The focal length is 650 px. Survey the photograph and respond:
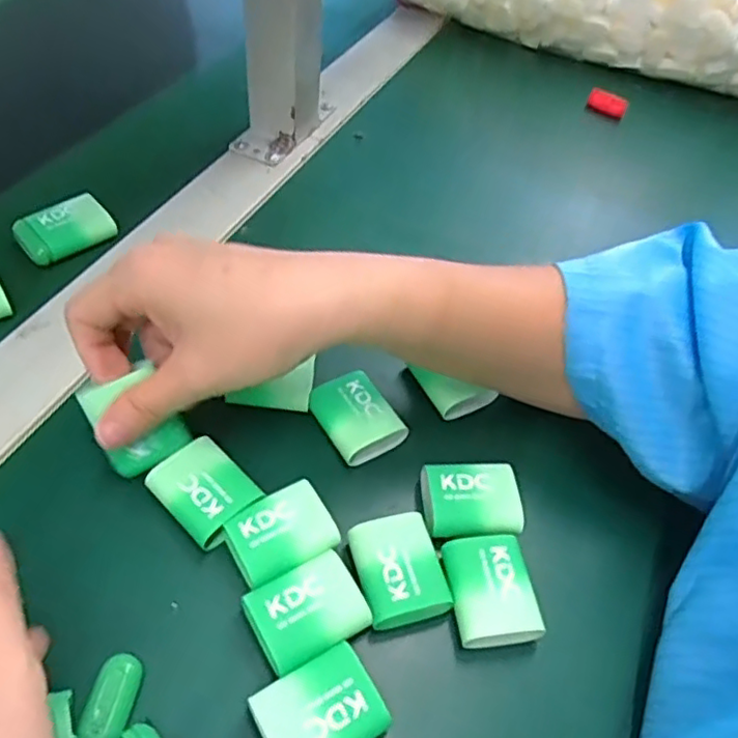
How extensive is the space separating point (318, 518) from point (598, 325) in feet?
0.481

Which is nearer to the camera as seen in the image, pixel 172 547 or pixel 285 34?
pixel 172 547

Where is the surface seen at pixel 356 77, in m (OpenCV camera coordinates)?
(-0.011, -0.247, 0.552)

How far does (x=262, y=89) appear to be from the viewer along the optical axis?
0.457m

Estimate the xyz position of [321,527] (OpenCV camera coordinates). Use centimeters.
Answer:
(-2.0, 6.8, 27.7)

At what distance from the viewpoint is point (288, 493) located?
0.284 m

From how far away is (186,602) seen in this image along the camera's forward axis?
0.867 ft

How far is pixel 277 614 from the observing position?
0.250 metres

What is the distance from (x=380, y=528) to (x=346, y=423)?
0.056m

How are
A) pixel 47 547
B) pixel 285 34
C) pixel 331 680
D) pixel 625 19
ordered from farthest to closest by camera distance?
1. pixel 625 19
2. pixel 285 34
3. pixel 47 547
4. pixel 331 680

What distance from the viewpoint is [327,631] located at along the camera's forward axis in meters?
0.250

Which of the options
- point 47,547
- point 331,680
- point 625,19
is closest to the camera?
point 331,680

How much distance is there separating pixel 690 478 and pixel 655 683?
0.285ft

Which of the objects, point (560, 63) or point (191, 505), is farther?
point (560, 63)

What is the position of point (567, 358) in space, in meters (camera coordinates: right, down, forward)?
(0.088, -0.005, 0.289)

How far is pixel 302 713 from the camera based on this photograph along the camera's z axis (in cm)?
22.9

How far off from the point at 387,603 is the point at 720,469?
14.9cm

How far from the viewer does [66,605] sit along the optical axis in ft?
0.826

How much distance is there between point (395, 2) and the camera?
640 millimetres

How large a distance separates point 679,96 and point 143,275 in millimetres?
557

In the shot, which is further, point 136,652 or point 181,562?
point 181,562

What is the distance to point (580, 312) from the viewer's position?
0.283 m

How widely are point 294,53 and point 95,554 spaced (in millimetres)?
332
